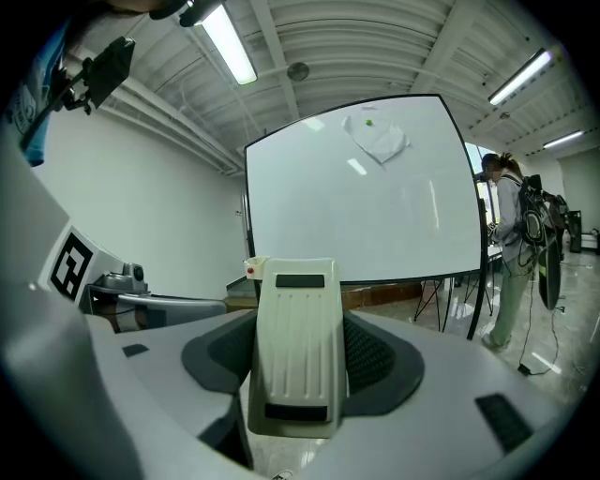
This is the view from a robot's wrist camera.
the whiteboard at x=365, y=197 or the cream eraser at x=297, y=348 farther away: the whiteboard
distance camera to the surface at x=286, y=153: 0.703m
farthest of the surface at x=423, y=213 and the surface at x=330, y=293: the surface at x=423, y=213
